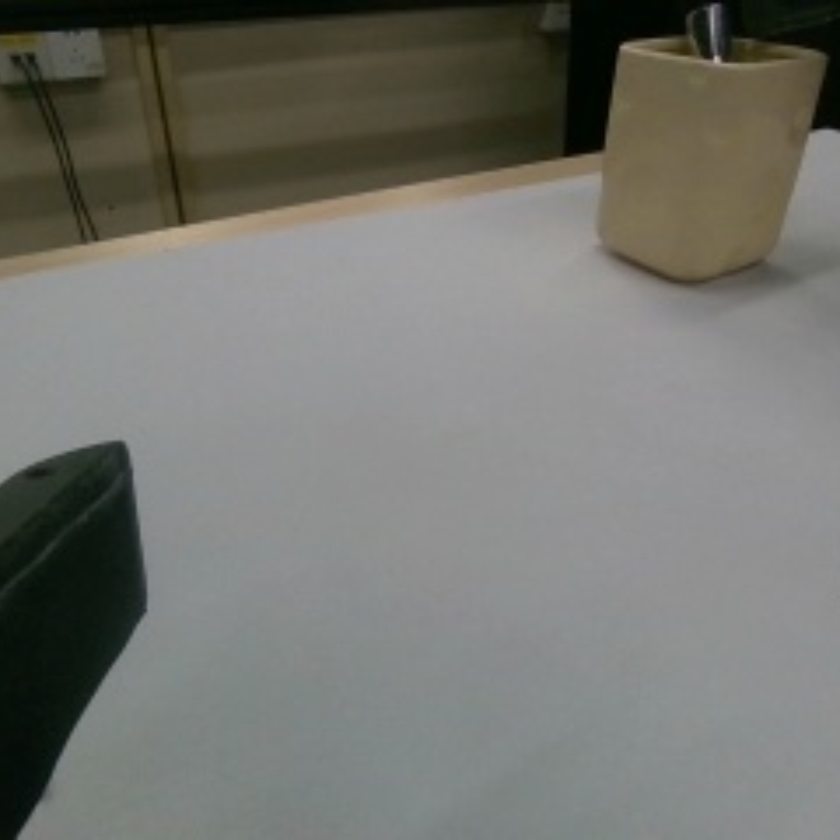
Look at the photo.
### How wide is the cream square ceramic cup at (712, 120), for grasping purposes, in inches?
Somewhere near 3.7 inches.

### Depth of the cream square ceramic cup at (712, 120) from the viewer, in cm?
About 34.5 centimetres.

